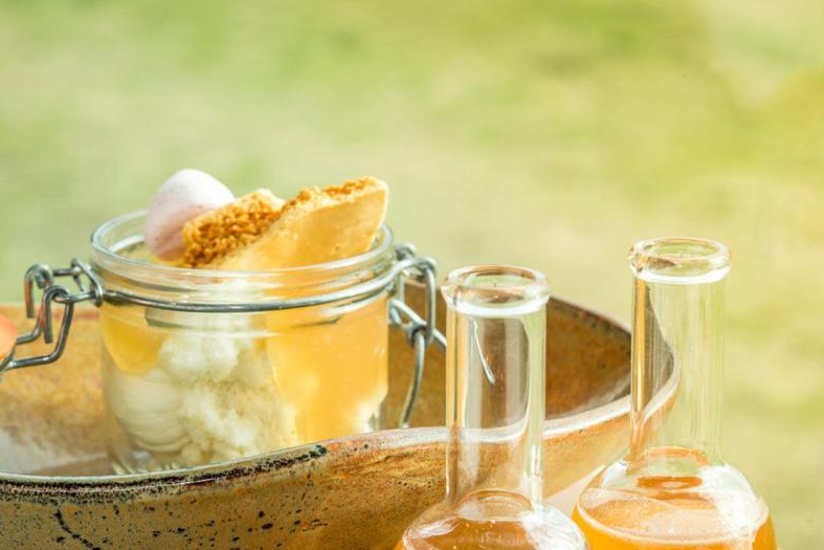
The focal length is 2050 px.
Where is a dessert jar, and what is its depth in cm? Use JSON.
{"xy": [241, 351], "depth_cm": 67.0}
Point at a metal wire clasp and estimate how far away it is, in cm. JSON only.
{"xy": [412, 319], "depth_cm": 71.3}
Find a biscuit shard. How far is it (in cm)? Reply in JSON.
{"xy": [291, 228], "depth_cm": 66.7}
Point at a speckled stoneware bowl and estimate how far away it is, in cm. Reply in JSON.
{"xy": [161, 525], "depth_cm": 59.6}
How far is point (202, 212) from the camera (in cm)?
69.9
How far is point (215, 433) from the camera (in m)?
0.671
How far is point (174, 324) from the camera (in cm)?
67.5
